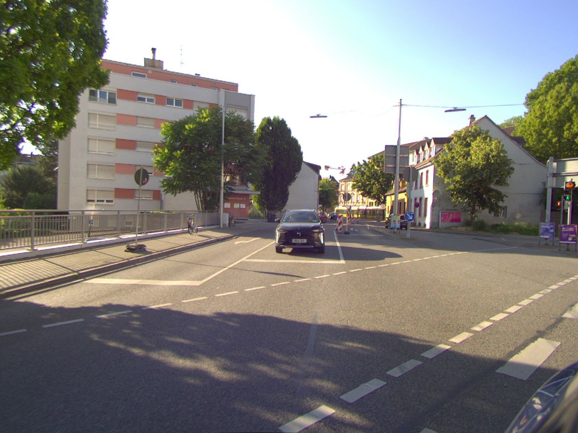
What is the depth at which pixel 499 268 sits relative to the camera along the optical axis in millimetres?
10238

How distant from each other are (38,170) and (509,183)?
62.2m

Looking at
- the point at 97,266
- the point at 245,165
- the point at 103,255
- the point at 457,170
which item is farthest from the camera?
the point at 457,170

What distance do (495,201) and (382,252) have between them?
25.8 meters

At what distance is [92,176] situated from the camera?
38.6 metres

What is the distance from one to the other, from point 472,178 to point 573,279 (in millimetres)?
26233

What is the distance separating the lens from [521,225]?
110 feet

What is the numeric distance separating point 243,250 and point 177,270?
16.2 ft

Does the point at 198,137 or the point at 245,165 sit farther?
the point at 245,165

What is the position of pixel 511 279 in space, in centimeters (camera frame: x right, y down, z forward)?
(499, 137, 854)

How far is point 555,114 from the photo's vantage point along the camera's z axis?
4054 cm

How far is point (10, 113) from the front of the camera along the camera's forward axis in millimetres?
9928

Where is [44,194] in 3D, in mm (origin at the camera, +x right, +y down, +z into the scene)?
(-35353, -3087, 49115)

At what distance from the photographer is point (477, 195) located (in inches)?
1396

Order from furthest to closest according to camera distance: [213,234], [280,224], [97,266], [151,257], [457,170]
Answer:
[457,170] > [213,234] > [280,224] > [151,257] > [97,266]

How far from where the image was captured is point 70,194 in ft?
123

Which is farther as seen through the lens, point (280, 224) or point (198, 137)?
point (198, 137)

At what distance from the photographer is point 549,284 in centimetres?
792

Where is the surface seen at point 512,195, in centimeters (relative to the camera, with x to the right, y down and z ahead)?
(2289, -211, 3892)

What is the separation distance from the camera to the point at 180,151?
2603 centimetres

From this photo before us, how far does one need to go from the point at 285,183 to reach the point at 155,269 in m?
49.5

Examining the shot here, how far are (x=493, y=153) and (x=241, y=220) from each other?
24162 millimetres

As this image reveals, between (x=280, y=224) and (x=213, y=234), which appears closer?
(x=280, y=224)
